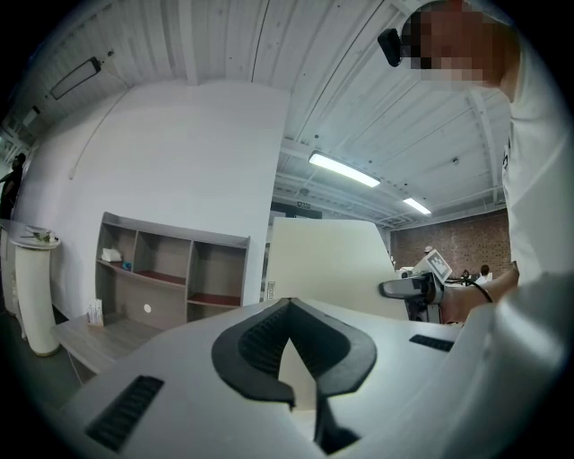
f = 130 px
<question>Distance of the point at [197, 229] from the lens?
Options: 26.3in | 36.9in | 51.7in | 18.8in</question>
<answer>26.3in</answer>
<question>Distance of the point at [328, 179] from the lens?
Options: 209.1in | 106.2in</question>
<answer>106.2in</answer>
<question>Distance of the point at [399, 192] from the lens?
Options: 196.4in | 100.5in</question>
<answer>100.5in</answer>
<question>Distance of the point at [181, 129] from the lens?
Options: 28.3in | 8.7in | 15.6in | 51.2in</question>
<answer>28.3in</answer>
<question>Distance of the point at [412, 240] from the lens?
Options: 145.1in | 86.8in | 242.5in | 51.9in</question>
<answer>145.1in</answer>
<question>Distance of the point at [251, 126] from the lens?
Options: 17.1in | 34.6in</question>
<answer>34.6in</answer>
